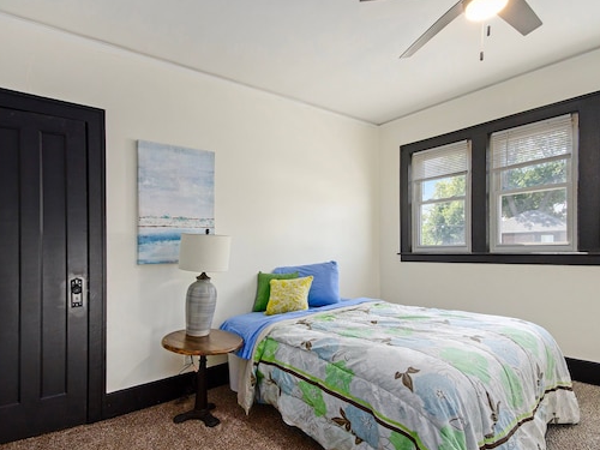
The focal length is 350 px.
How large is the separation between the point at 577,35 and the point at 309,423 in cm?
337

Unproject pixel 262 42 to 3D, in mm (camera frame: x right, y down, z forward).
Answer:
(-297, -1386, 2646)

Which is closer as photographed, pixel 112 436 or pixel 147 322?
pixel 112 436

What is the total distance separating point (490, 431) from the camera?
1.56 meters

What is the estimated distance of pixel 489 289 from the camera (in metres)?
3.62

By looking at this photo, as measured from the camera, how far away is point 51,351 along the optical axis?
7.10 ft

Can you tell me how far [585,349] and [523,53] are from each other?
2516 mm

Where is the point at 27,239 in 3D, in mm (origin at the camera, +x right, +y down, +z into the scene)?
(-1765, 93, 2111)

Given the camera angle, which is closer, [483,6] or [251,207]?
[483,6]

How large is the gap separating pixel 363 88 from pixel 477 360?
8.86ft

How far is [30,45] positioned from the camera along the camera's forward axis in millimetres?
2202

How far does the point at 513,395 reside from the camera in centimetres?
179

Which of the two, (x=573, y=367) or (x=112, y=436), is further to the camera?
(x=573, y=367)

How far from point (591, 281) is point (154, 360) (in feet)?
11.8

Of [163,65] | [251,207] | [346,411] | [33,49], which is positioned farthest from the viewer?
[251,207]

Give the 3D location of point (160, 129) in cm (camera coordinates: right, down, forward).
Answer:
(-113, -77, 273)

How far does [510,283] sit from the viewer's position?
347 centimetres

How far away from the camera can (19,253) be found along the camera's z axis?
2084 mm

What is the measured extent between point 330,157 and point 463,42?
5.49ft

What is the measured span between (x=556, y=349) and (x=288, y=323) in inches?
69.5

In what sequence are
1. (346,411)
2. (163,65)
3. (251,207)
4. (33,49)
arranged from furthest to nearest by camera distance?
(251,207) → (163,65) → (33,49) → (346,411)

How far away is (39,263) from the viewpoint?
214 cm

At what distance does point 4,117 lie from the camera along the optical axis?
2.08 metres
